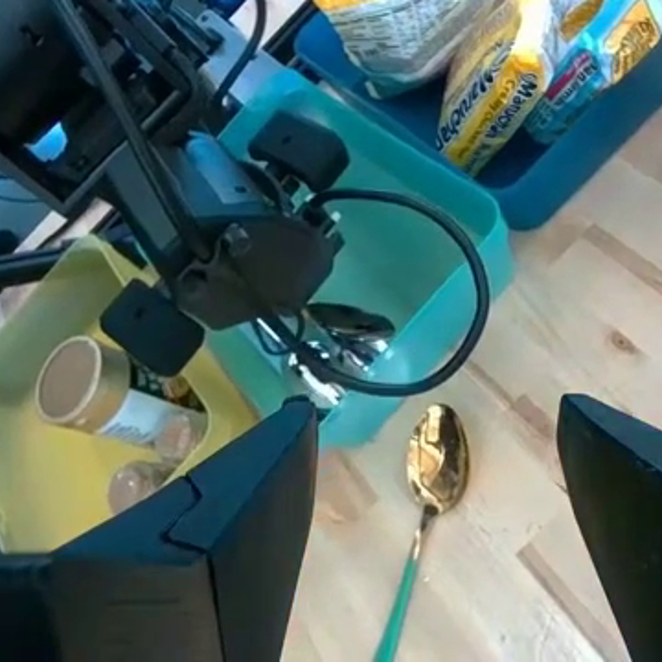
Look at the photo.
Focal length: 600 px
In a right-to-left scan of the image, is the blue bin seen at (534, 173) met before or after the midpoint?
Answer:
before
To centre the blue bin seen at (534, 173), which direction would be productive to pan, right or left?
Answer:
right
